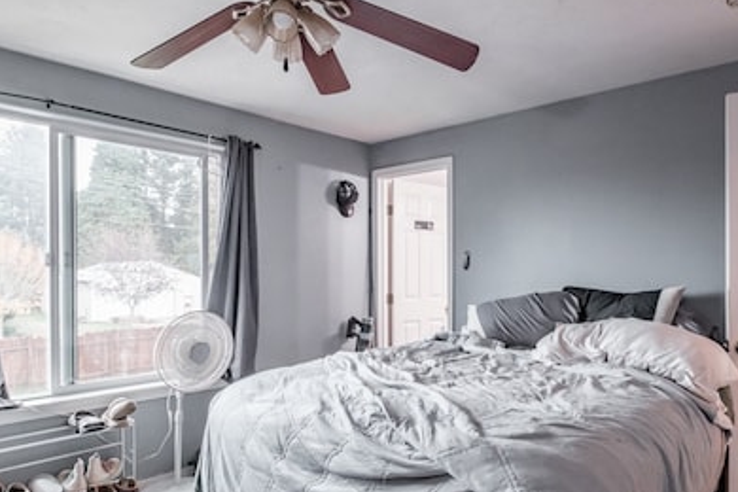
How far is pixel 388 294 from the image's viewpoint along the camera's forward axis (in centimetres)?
488

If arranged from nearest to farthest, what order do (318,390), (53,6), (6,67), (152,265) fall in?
1. (318,390)
2. (53,6)
3. (6,67)
4. (152,265)

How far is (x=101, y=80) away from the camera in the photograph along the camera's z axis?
11.2ft

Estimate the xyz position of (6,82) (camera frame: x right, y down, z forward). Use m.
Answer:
(-1.83, -0.83, 3.09)

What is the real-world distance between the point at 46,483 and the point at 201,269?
150cm

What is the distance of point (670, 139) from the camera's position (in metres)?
3.11

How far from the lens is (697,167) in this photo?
3.00 m

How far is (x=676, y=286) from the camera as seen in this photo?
299cm

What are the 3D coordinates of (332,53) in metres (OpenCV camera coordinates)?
(-0.13, -0.74, 2.21)

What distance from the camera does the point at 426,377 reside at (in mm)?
2317

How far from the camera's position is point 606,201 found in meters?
3.40

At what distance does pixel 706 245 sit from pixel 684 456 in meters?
1.67

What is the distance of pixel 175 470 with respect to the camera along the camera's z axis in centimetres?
338

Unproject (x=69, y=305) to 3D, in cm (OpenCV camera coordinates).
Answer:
(-168, 35, 331)

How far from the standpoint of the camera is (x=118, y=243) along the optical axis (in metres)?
3.53

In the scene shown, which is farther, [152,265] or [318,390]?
[152,265]

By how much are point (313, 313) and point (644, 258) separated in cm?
249

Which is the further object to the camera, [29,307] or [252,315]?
[252,315]

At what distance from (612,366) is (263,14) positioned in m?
1.98

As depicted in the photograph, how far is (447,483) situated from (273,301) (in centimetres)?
300

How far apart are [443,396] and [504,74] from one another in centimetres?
211

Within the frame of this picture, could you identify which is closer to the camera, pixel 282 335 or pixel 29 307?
pixel 29 307

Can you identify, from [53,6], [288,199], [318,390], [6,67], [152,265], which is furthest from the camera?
[288,199]
